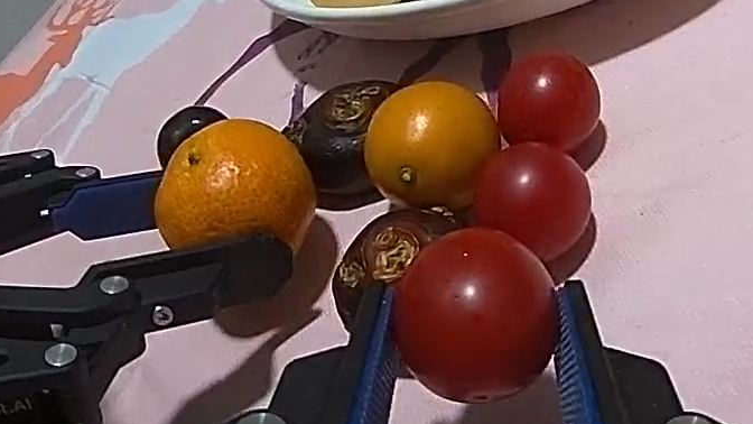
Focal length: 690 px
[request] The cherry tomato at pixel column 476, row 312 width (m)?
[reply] 0.027
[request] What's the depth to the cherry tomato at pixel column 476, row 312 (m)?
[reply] 0.107
